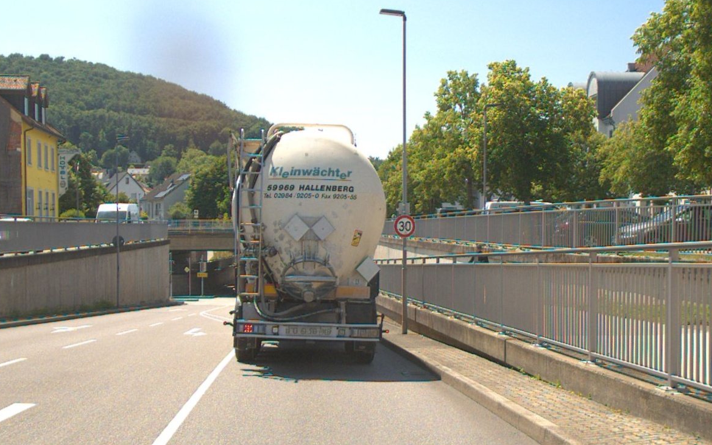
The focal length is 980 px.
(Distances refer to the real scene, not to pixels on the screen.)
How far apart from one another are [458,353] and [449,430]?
28.7 ft

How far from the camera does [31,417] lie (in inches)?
402

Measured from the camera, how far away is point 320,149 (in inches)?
613

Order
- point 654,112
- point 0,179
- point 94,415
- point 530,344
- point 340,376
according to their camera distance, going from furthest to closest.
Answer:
1. point 0,179
2. point 654,112
3. point 340,376
4. point 530,344
5. point 94,415

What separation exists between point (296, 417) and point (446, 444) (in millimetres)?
2247

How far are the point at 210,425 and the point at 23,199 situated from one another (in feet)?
189

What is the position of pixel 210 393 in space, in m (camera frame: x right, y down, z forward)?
(-1.87, 2.10, 12.57)

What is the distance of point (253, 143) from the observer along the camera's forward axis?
15.8 metres

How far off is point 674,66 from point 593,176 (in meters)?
45.5

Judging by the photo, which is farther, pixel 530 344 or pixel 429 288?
pixel 429 288

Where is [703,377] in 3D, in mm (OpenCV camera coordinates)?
(3006, 1272, 8435)

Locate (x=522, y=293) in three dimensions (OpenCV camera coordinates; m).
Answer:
(2.54, 1.03, 14.96)

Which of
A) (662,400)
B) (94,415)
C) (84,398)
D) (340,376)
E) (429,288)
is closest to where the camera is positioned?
(662,400)

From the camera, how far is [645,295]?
9.83 m

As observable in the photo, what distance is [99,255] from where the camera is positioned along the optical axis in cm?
4658

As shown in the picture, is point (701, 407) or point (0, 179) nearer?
point (701, 407)

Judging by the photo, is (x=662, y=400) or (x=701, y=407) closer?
(x=701, y=407)

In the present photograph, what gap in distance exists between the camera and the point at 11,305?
1272 inches

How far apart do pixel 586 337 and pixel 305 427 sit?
12.7 ft

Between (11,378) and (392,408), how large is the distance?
19.1 feet

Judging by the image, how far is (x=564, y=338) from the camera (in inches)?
500

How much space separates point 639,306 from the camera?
9.89 meters

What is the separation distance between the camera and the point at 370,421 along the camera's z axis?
10.3m
